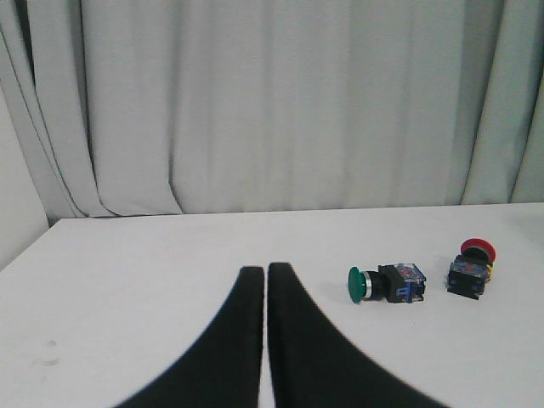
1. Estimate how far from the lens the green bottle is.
I can't find the green bottle in this picture.
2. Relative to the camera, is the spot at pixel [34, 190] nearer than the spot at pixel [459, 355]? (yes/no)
No.
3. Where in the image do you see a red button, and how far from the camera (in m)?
[470, 268], 0.466 m
